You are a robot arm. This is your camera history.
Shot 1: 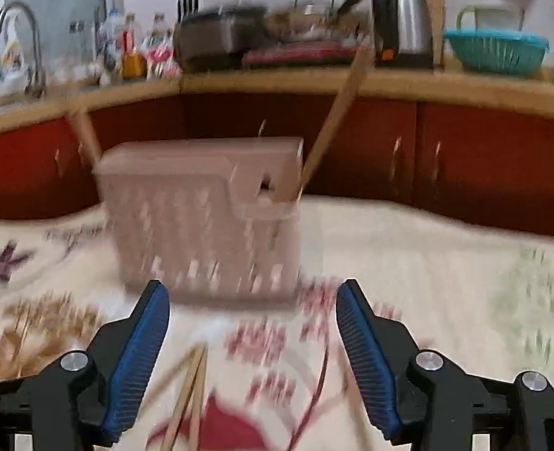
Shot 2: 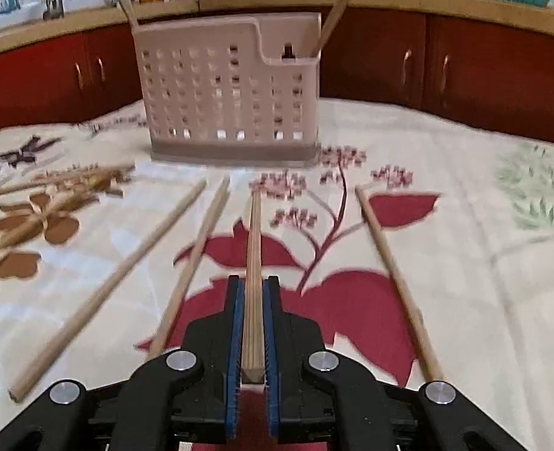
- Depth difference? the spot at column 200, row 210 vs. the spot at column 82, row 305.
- by 9.5cm
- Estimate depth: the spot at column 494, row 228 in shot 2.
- Somewhere near 26.9cm.
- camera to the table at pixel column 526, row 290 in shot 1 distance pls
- About 33.3cm.
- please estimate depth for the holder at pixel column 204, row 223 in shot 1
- Its depth is about 30.7cm.
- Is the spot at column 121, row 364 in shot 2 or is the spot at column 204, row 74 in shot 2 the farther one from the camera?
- I'd go with the spot at column 204, row 74 in shot 2.
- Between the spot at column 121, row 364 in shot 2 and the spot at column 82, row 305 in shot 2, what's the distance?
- Straight line: 5.8cm.
